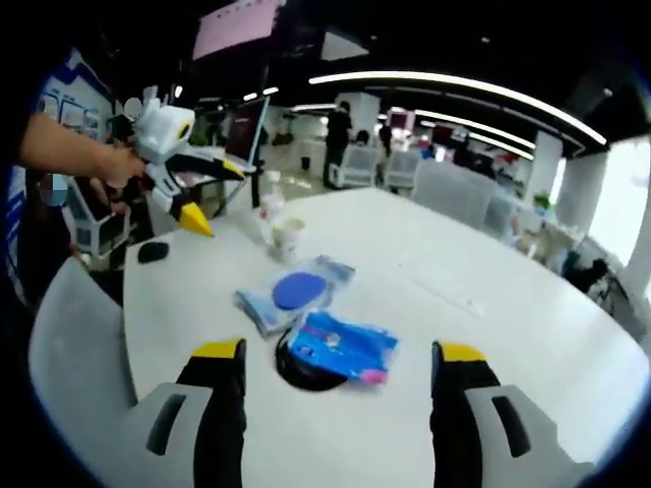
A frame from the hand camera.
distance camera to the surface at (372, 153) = 248.4 cm
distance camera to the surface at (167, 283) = 34.7 cm
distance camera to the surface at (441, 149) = 285.5 cm
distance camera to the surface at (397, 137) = 305.4 cm
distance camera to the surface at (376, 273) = 47.4 cm
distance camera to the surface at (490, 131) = 390.3 cm
